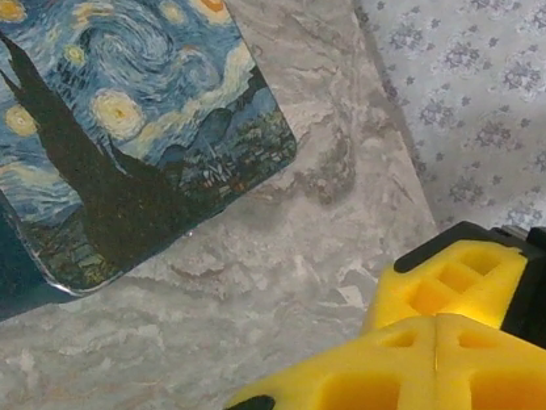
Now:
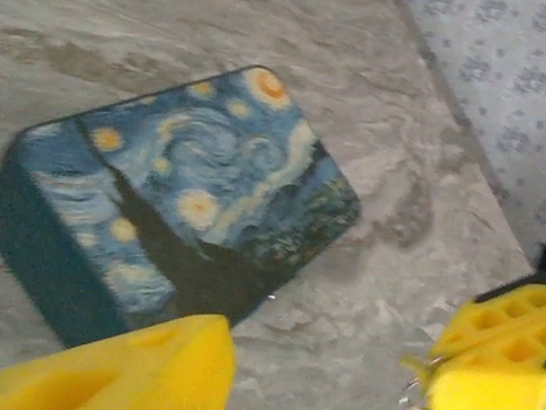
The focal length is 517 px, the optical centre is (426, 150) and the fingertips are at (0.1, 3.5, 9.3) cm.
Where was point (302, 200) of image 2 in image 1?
[236, 128]
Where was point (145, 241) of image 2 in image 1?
[47, 139]
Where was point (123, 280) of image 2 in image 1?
[16, 181]
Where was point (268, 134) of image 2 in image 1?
[203, 48]
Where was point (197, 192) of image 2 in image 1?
[118, 95]
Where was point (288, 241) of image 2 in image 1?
[218, 169]
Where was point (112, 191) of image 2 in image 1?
[8, 71]
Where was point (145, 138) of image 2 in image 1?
[55, 18]
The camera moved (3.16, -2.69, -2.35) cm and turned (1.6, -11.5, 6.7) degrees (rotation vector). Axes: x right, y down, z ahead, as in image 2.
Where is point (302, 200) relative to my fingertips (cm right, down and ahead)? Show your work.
Same point in image 1: (236, 128)
Lens distortion: small
Corrected for the turn = (236, 128) rotated by (-1.6, 11.5, -6.7) degrees = (347, 159)
Disparity in x = 347 - 302 = 45 px
Pixels from centre = 347 - 426 = -79 px
Depth = (focal length * move right - pixels from centre * move ahead) / disparity = (517 * 3.16 - (-79) * (-2.35)) / 45 = (1633.72 - 185.65) / 45 = 1448.07 / 45 = 32.2 cm
Right of the camera = (x - centre x) * depth / focal length = (302 - 426) * 32.2 / 517 = -7.7 cm
Down from the camera = (y - centre y) * depth / focal length = (200 - 150) * 32.2 / 517 = 3.1 cm
Offset = (right, down, depth) - fingertips = (-7.7, 3.1, 32.2) - (0.1, 3.5, 9.3) = (-7.8, -0.4, 22.9) cm
Would closing now pinch that exact spot? no
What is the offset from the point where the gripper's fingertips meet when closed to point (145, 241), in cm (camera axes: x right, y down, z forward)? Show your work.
Same point in image 1: (47, 139)
Lens distortion: small
Corrected for the turn = (47, 139) rotated by (-1.6, 11.5, -6.7) degrees = (189, 188)
Disparity in y = 188 - 241 = -53 px
Pixels from centre = 188 - 150 = 38 px
Depth = (focal length * move down - pixels from centre * move ahead) / disparity = (517 * (-2.69) - 38 * (-2.35)) / (-53) = (-1390.73 - (-89.3)) / (-53) = -1301.43 / (-53) = 24.6 cm
Right of the camera ~ -13.6 cm
Down from the camera ~ 4.3 cm
Offset = (right, down, depth) - fingertips = (-13.6, 4.3, 24.6) - (0.1, 3.5, 9.3) = (-13.7, 0.8, 15.3) cm
Would closing now pinch that exact spot? no
